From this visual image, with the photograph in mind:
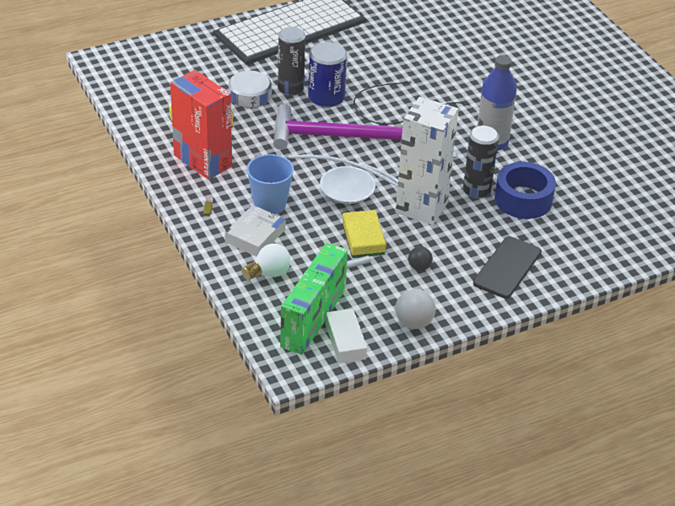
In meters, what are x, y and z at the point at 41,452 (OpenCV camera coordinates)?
(-0.624, 0.421, 3.039)

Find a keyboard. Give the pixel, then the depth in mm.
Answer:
(302, 13), 3058 mm

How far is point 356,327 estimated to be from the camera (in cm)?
236.0

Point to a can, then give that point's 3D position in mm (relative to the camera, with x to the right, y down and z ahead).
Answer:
[291,61], at (-90, -374, 2808)

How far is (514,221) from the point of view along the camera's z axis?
2.614 metres

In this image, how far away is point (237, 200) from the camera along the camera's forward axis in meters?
2.628

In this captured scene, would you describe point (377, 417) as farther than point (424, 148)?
Yes

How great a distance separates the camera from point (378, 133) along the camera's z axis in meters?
2.760

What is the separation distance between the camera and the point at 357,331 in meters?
2.354

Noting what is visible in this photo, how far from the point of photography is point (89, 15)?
4259 mm

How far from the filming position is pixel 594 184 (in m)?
2.701

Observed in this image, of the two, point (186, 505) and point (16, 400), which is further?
point (16, 400)

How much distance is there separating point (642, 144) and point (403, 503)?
87.8cm

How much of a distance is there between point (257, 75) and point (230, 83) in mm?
59

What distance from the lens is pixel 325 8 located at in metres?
3.078

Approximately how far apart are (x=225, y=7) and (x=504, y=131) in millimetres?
1786

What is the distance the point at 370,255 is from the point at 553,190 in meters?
0.362

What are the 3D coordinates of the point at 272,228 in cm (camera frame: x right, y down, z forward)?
(-11.5, -4.2, 253.4)

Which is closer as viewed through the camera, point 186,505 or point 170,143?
point 170,143
